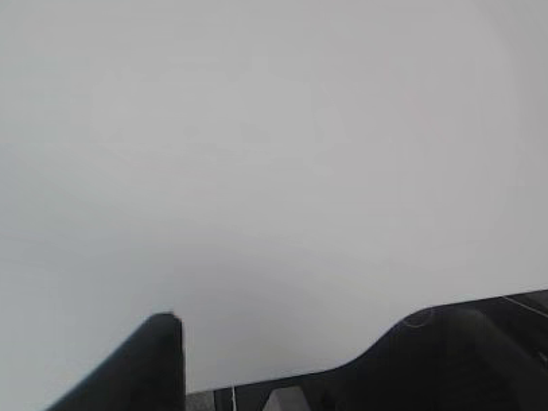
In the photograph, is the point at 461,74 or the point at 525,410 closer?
the point at 525,410

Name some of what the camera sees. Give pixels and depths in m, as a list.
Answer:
- plain white desk [278, 127]: 0.348 m

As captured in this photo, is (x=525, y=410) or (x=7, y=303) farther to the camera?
(x=7, y=303)

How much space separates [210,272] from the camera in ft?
1.133

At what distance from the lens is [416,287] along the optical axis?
0.358 metres

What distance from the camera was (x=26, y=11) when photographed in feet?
1.092

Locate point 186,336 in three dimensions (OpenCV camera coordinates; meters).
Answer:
(-0.045, 0.067, 0.345)

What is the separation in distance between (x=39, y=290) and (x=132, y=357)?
255 millimetres

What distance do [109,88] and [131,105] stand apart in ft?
0.044

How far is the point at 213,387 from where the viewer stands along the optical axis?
347 millimetres

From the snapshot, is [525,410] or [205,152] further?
[205,152]

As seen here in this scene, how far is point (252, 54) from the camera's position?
1.132ft

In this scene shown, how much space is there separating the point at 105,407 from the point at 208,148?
26.3cm

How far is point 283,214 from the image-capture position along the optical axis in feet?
1.145

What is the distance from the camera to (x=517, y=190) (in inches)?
14.28

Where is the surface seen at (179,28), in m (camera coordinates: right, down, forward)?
(-0.048, -0.091, 0.341)

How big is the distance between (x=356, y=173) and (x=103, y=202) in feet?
0.432

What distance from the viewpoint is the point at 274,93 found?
34.7 cm
